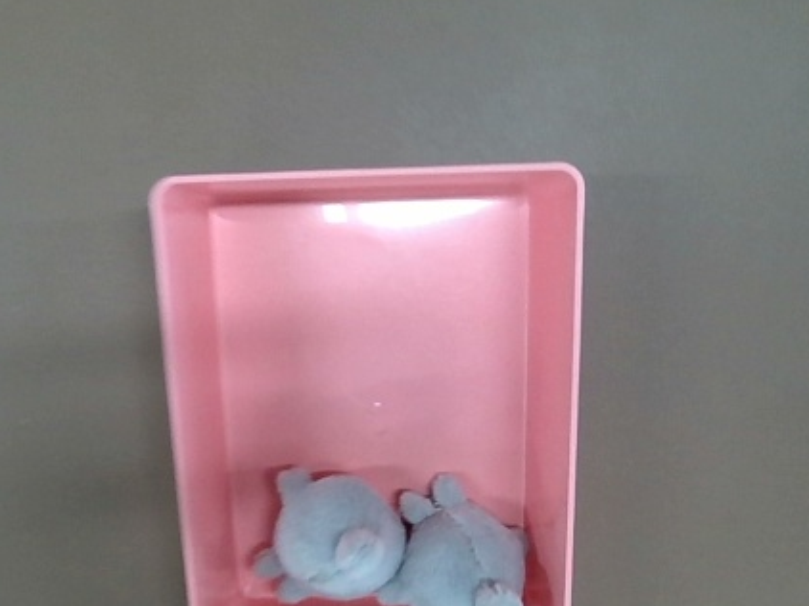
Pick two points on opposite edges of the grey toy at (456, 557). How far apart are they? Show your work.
Physical size ≈ 8.2 cm
Opposite edges: (407, 546), (525, 573)
Size in pixels = √((525 - 407)² + (573 - 546)²) = 121 px
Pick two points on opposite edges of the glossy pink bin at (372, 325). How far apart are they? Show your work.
Physical size ≈ 24.3 cm
Opposite edges: (173, 434), (576, 420)
Size in pixels = √((576 - 173)² + (434 - 420)²) = 403 px
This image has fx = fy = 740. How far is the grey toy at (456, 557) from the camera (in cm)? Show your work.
Depth = focal length × physical size / size in pixels = 740 × 8.2 / 121 = 50.1 cm
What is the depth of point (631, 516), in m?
0.556
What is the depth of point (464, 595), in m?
0.491
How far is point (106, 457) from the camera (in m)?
0.550
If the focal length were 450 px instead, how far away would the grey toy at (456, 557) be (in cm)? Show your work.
Depth = focal length × physical size / size in pixels = 450 × 8.2 / 121 = 30.5 cm
